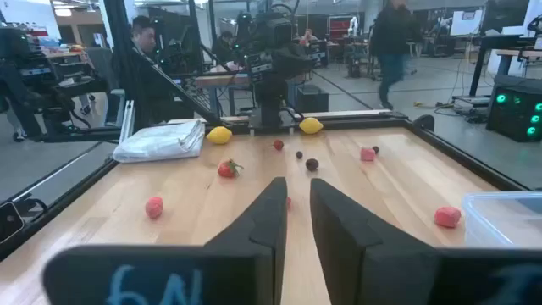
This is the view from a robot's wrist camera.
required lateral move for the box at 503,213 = right
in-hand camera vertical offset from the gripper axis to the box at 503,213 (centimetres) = down: 10.9
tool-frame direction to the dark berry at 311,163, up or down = down
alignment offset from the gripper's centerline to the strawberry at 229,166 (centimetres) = left: 8.9; down: 15.1
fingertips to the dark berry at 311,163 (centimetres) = 42.5
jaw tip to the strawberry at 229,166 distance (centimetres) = 41.6
